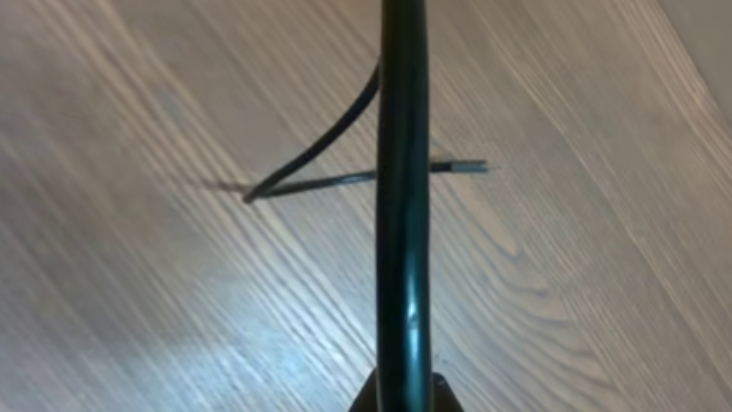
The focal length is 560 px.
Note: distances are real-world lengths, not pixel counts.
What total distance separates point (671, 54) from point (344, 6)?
29.5 cm

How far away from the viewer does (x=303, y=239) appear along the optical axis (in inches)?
13.55

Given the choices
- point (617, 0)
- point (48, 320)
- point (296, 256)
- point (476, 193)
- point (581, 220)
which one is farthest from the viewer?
point (617, 0)

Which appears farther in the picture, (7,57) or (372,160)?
(372,160)

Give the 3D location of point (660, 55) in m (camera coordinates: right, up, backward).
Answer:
(0.254, 0.130, -0.457)

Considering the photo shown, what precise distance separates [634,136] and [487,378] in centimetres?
23.2

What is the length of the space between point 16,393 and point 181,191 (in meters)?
0.13

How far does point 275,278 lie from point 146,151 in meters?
0.10

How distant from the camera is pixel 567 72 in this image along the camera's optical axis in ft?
1.39

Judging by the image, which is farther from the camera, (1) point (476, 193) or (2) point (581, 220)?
(2) point (581, 220)

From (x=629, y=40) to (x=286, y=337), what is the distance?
1.185 feet

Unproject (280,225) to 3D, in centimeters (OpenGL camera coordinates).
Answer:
(-5.0, -1.2, -34.1)

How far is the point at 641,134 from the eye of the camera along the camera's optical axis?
0.44 m

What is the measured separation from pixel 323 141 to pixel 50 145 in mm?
147

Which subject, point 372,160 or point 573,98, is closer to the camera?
point 372,160

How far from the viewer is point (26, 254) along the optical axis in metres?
0.30

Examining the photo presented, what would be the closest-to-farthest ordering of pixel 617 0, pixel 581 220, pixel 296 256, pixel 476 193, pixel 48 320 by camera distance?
pixel 48 320, pixel 296 256, pixel 476 193, pixel 581 220, pixel 617 0

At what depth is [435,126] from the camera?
0.38 metres

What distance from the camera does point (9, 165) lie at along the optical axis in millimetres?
300

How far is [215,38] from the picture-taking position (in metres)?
0.34

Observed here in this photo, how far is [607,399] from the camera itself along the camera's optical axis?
406 millimetres

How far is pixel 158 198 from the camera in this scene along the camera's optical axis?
32.1 cm

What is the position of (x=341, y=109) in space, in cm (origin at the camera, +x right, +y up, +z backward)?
(-1.5, 6.2, -36.0)
